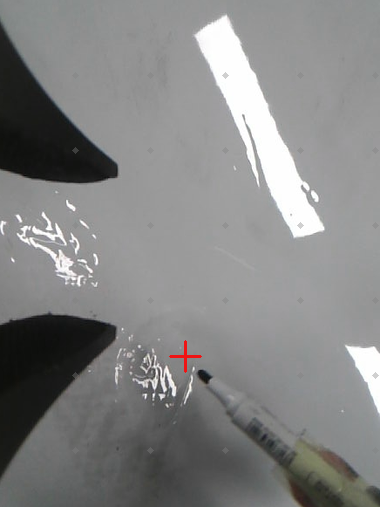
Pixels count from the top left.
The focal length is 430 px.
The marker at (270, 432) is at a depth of 19.3 centimeters.
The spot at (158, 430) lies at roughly 25.8 centimeters from the camera.
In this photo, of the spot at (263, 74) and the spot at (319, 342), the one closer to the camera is the spot at (263, 74).
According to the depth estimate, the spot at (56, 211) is 19.5 centimeters from the camera.
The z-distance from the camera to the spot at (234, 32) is 19.1 centimeters.
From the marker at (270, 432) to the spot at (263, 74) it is 16.5 centimeters.
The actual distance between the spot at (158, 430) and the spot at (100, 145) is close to 16.8 centimeters.
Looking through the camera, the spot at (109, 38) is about 17.5 centimeters away.
